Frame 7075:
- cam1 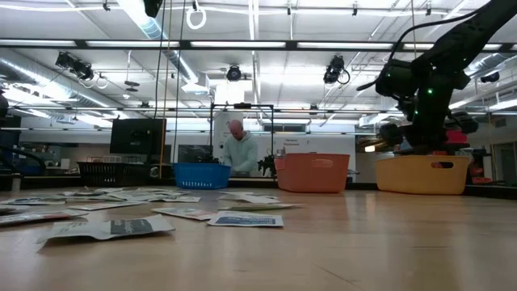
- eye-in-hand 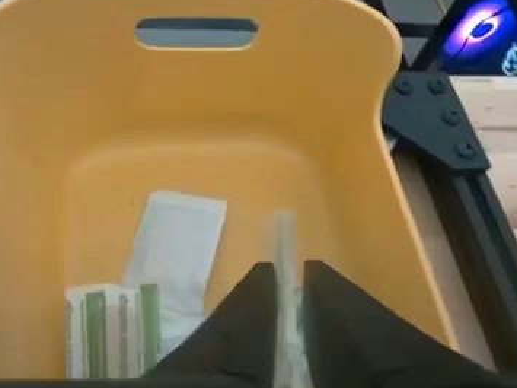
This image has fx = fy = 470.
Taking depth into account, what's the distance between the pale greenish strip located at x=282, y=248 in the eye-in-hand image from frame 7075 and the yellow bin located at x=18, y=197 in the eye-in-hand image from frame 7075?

A straight line from the pale greenish strip located at x=282, y=248 in the eye-in-hand image from frame 7075 to the yellow bin located at x=18, y=197 in the eye-in-hand image from frame 7075 would be 105 millimeters long.

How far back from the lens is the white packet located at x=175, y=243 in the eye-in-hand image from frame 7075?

The z-distance from the camera to the white packet located at x=175, y=243 in the eye-in-hand image from frame 7075 is 192 millimeters.

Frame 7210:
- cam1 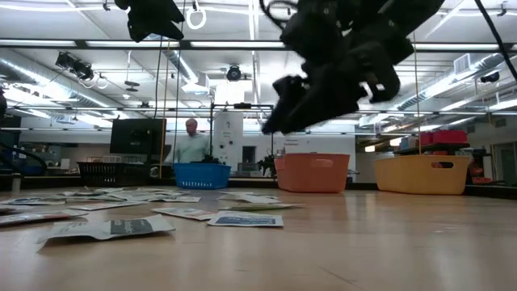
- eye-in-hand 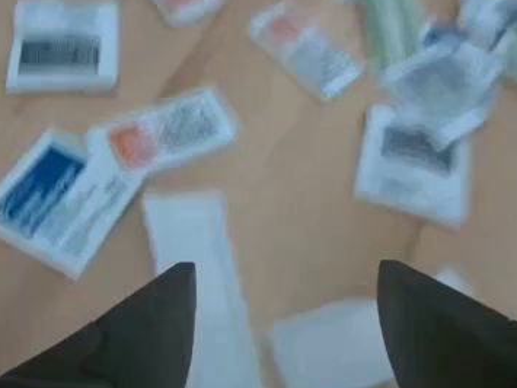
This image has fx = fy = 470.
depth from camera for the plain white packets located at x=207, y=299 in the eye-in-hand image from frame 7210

The estimated depth of the plain white packets located at x=207, y=299 in the eye-in-hand image from frame 7210 from the camera is 185 millimeters.

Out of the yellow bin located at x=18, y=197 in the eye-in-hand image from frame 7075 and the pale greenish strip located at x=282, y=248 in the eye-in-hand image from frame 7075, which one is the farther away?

Of the two, the yellow bin located at x=18, y=197 in the eye-in-hand image from frame 7075 and the pale greenish strip located at x=282, y=248 in the eye-in-hand image from frame 7075, the farther is the pale greenish strip.

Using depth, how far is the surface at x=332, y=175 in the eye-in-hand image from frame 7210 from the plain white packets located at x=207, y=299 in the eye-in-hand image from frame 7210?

The direct distance between the surface at x=332, y=175 in the eye-in-hand image from frame 7210 and the plain white packets located at x=207, y=299 in the eye-in-hand image from frame 7210 works out to 82 millimeters.

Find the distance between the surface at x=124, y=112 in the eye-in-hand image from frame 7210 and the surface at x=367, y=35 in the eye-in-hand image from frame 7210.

The segment joining the surface at x=124, y=112 in the eye-in-hand image from frame 7210 and the surface at x=367, y=35 in the eye-in-hand image from frame 7210 has a length of 141 millimeters.

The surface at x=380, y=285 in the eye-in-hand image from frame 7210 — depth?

The range from the camera to the surface at x=380, y=285 in the eye-in-hand image from frame 7210 is 104 millimeters.

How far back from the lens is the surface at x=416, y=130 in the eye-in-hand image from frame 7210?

The depth of the surface at x=416, y=130 in the eye-in-hand image from frame 7210 is 239 millimeters.

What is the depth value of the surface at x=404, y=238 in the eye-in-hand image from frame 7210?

The surface at x=404, y=238 in the eye-in-hand image from frame 7210 sits 213 millimeters from the camera.

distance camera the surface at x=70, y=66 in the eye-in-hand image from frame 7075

The distance between the camera and the surface at x=70, y=66 in the eye-in-hand image from frame 7075 comes out to 172 millimeters.

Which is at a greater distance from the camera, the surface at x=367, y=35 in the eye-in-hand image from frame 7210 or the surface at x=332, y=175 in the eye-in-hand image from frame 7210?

When the surface at x=367, y=35 in the eye-in-hand image from frame 7210 and the surface at x=332, y=175 in the eye-in-hand image from frame 7210 are compared by camera distance, the farther is the surface at x=367, y=35 in the eye-in-hand image from frame 7210.

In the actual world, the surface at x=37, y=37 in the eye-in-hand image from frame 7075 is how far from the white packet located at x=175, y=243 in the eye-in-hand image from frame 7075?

The surface at x=37, y=37 in the eye-in-hand image from frame 7075 and the white packet located at x=175, y=243 in the eye-in-hand image from frame 7075 sit about 91 millimeters from each other.

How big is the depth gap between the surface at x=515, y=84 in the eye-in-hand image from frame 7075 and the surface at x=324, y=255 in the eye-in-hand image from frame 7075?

Relative to the surface at x=324, y=255 in the eye-in-hand image from frame 7075, the surface at x=515, y=84 in the eye-in-hand image from frame 7075 is further back by 93 millimeters.

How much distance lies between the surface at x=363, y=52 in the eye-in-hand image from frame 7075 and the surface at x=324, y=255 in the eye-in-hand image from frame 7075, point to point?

The straight-line distance between the surface at x=363, y=52 in the eye-in-hand image from frame 7075 and the surface at x=324, y=255 in the eye-in-hand image from frame 7075 is 84 millimeters.

